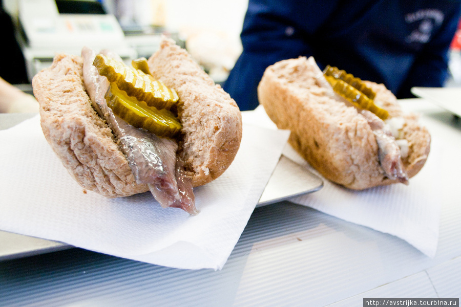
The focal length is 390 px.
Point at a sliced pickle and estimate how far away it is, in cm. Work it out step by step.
Position in the image: (135, 83)
Endpoints: (95, 60), (174, 103)
Span in pixels = √((174 − 95)² + (103 − 60)²) = 90 px
Real span ≈ 4.8 cm
Distance = focal length × real span / span in pixels = 390 × 4.8 / 90 = 20.8 cm
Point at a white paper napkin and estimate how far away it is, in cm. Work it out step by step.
Position in the image: (380, 201)
Endpoints: (243, 118), (438, 223)
Span in pixels = √((438 − 243)² + (223 − 118)²) = 221 px
Real span ≈ 13.7 cm
Distance = focal length × real span / span in pixels = 390 × 13.7 / 221 = 24.2 cm
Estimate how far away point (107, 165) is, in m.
0.192
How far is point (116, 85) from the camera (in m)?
0.201
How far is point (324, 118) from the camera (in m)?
0.253
